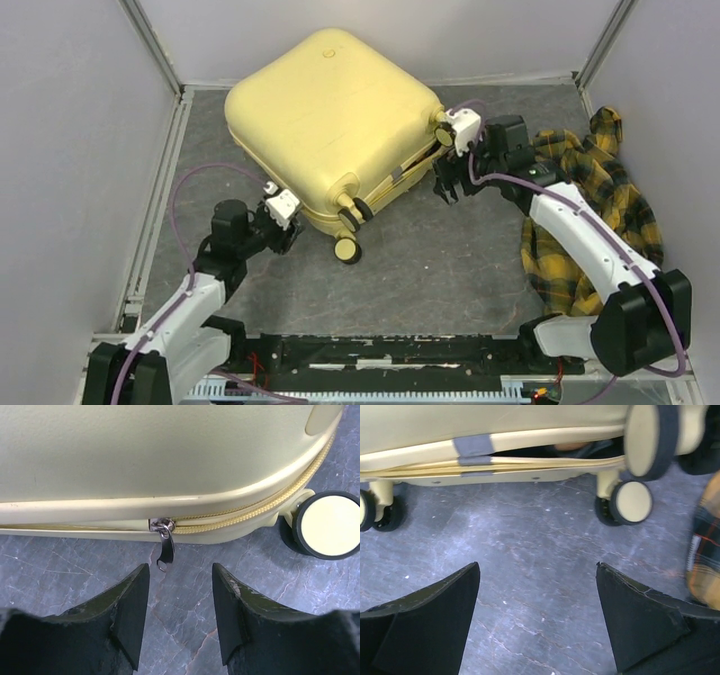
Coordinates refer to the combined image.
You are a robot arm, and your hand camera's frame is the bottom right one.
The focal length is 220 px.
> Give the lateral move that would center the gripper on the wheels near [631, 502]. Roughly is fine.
Estimate: 0.11m right.
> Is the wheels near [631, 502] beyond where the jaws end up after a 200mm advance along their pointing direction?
No.
